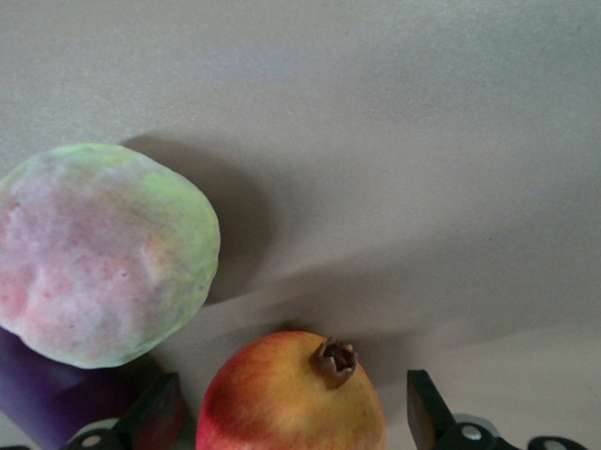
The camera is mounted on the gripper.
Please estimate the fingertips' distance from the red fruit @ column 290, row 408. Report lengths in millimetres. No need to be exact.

33 mm

